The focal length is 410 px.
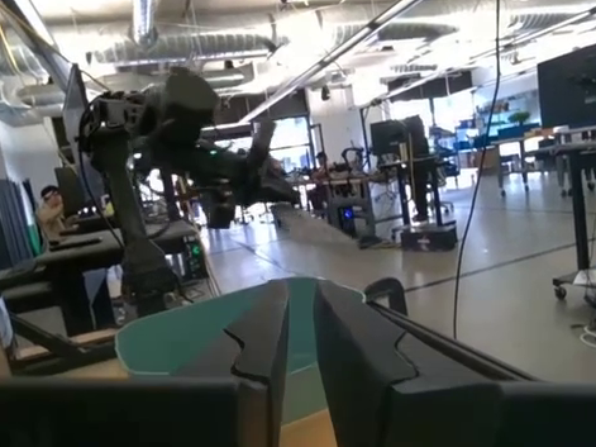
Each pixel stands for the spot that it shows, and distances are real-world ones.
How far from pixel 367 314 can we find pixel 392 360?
0.060 feet

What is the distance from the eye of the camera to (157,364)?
0.48m

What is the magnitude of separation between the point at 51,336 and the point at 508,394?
0.80m

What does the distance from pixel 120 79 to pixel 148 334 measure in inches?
188.73

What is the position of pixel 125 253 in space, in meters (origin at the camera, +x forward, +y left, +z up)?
(0.699, 0.303, -0.053)

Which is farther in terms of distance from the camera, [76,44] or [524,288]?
[76,44]

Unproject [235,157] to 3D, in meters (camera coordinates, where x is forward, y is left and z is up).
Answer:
(0.527, 0.081, 0.085)

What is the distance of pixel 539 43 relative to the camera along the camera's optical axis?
5293 millimetres

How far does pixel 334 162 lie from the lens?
549.8cm

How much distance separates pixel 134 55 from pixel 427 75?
3.79m

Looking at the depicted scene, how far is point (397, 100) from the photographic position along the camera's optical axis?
5.63 m

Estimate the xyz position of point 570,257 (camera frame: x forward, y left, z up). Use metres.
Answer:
(3.340, -2.110, -0.267)

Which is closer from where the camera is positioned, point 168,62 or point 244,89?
point 168,62

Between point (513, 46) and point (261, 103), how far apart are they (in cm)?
321.3

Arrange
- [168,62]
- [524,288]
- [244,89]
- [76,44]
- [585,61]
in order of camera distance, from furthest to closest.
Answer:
[244,89] → [168,62] → [76,44] → [524,288] → [585,61]

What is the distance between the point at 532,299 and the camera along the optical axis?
268.6cm

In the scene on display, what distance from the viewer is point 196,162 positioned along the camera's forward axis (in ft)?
1.69

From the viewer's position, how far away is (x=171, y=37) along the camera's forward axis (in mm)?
3897

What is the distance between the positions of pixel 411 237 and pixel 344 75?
254.7 cm

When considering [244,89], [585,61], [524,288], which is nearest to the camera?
[585,61]

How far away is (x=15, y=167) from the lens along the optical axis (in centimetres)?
467.4

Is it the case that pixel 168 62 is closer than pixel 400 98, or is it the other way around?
pixel 168 62

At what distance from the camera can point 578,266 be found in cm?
285.5
